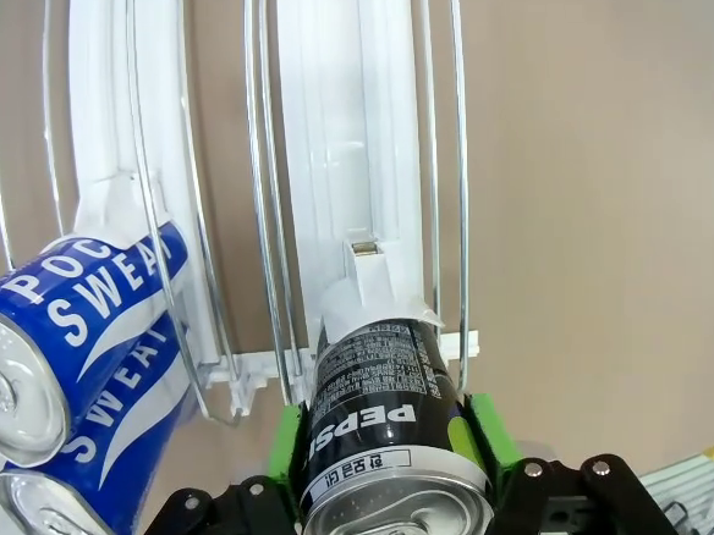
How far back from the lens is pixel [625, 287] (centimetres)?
roughly 25.2 centimetres

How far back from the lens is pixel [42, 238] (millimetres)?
roughly 215 millimetres

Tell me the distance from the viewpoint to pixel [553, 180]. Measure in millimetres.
roughly 229 millimetres

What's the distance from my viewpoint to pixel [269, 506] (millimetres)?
roughly 90 millimetres

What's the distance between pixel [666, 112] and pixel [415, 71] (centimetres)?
roughly 16.6 centimetres

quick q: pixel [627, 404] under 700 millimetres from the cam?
yes

